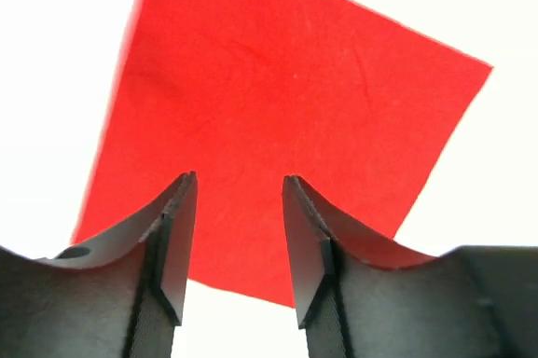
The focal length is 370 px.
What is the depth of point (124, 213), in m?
0.238
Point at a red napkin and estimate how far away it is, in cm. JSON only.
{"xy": [259, 77], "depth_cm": 21.4}
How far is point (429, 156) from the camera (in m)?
0.234
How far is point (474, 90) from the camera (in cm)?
22.2
